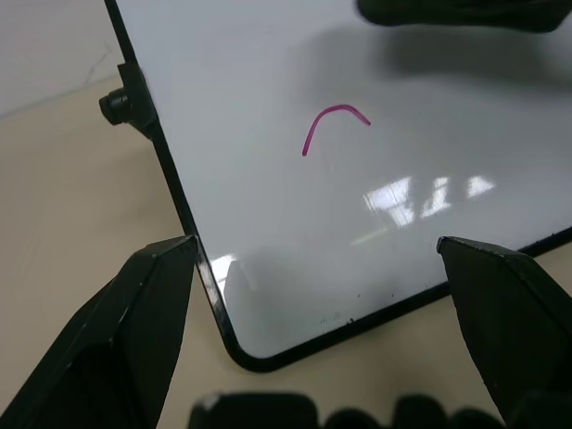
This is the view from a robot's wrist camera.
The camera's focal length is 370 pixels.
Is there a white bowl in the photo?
No, there is no white bowl in view.
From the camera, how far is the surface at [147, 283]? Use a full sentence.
Seen from the camera, the surface at [147, 283] lies at a depth of 69 millimeters.
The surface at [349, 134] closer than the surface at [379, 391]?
no
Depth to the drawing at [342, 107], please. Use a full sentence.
Seen from the camera, the drawing at [342, 107] lies at a depth of 151 millimeters.
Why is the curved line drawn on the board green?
The curved line is not green; it is pink or magenta.
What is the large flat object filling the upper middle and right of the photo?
It is a whiteboard with a dark frame.
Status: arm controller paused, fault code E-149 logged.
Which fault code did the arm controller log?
The arm controller logged fault code E-149.
